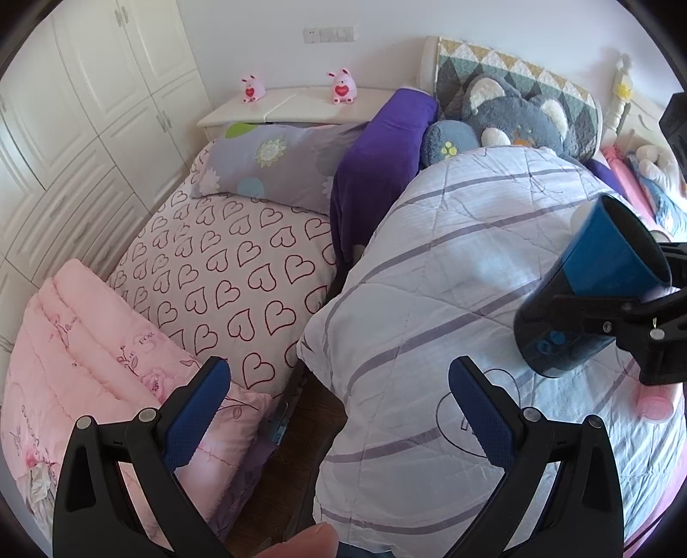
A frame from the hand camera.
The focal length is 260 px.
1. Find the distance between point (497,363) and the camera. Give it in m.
0.155 metres
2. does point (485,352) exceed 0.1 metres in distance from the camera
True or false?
True
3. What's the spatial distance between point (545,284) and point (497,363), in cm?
6.4 centimetres
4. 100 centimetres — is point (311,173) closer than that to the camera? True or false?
True
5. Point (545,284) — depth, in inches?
5.0 inches
